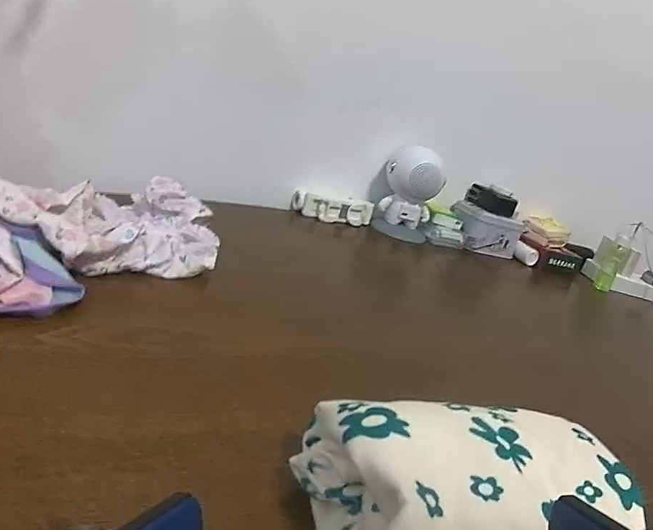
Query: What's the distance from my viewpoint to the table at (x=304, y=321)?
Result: 43.2 centimetres.
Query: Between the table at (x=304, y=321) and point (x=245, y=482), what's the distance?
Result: 19.8 centimetres.
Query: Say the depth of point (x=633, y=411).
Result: 43.5 centimetres.
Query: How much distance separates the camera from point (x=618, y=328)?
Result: 68.1 centimetres.
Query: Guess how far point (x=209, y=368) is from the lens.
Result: 33.3 centimetres.
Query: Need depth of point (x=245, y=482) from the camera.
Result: 24.5 centimetres.
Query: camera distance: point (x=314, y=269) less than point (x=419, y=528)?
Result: No.
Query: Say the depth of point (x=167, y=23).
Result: 59.5 centimetres.
